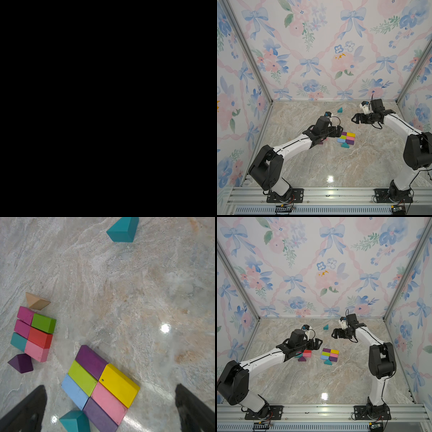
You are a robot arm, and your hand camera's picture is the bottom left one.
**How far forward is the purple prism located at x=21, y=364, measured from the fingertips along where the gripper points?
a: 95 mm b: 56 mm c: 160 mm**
c

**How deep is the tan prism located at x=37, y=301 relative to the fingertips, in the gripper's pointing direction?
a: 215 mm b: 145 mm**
a

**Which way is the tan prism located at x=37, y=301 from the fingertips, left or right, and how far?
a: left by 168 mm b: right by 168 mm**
a

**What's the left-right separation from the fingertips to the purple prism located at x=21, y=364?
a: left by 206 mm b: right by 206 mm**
a

